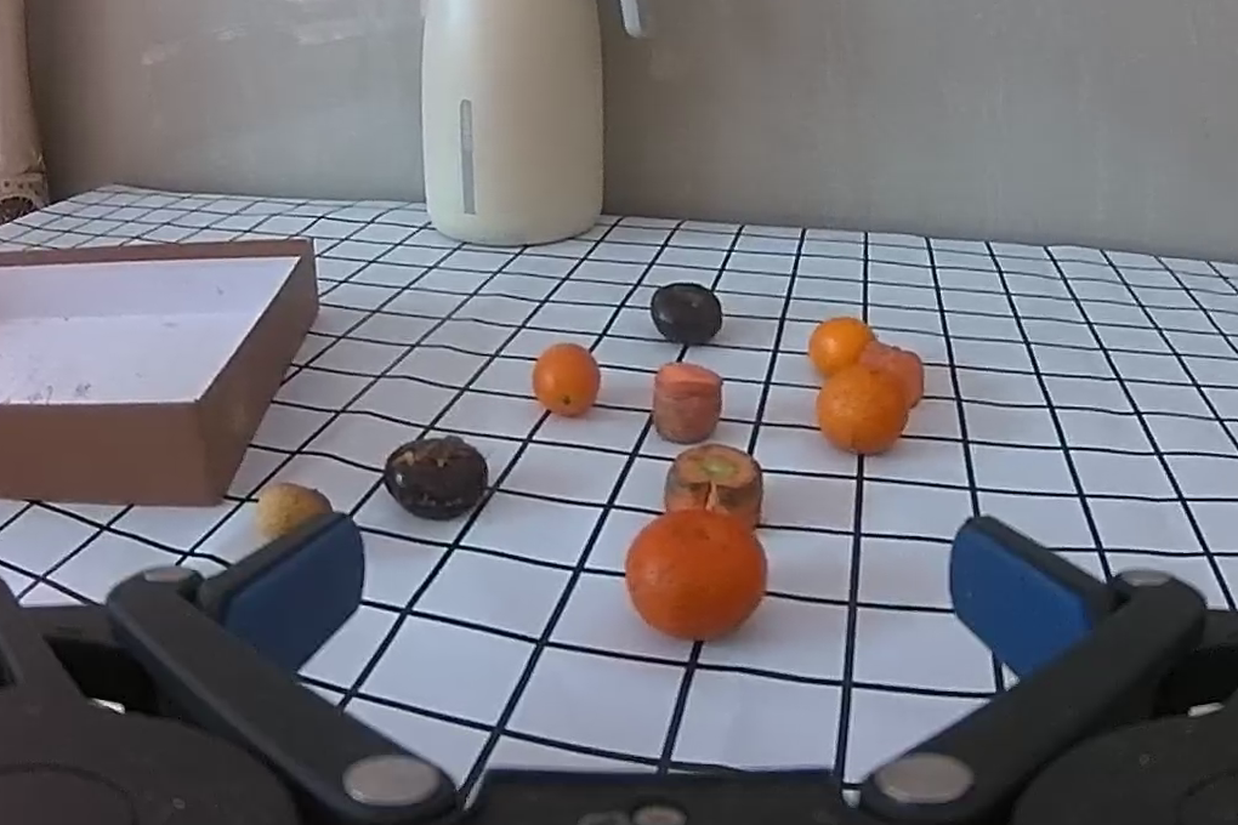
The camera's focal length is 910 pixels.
(1) Suppose you set the big orange at pixel (693, 570) and the cream thermos jug one over the other. Which one could be fully concealed beneath the other, the big orange at pixel (693, 570) or the cream thermos jug?
Solution: The big orange.
(2) In a depth map from this camera where larger values mean farther, would the cream thermos jug have a larger value than the big orange at pixel (693, 570)?
Solution: Yes.
(3) Assuming the big orange at pixel (693, 570) and the cream thermos jug were identical in real size, which would cover fewer pixels, the big orange at pixel (693, 570) or the cream thermos jug?
Solution: The cream thermos jug.
(4) Bucketing x into two bins where bin 0 is the left half, which does the part of the brown box at pixel (120, 373) fall in, column 1 or column 0?
Solution: Column 0.
(5) Which word should go in the gap of 'in real life, the cream thermos jug is ___ than the big orange at pixel (693, 570)', smaller or bigger?
Solution: Bigger.
